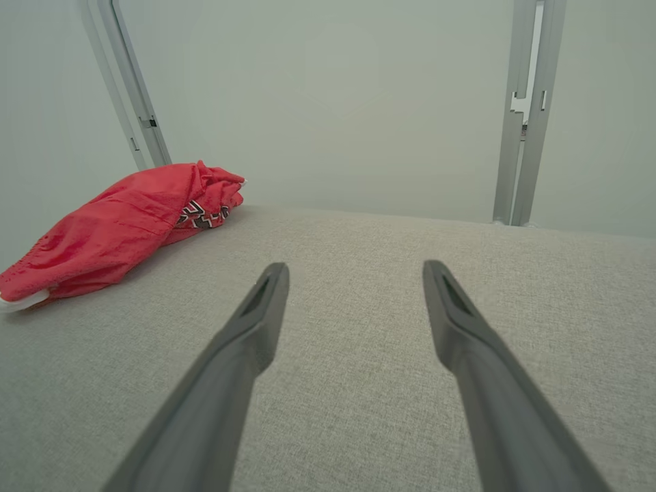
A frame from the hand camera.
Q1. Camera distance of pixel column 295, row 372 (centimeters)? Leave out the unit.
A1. 26.6

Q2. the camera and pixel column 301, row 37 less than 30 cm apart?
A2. no

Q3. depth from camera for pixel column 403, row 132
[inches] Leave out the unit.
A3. 28.8

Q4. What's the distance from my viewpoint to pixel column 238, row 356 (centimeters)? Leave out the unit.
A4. 7.7

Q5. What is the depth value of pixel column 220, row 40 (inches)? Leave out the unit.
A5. 32.4

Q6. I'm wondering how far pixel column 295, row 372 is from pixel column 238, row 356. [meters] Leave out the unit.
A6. 0.203

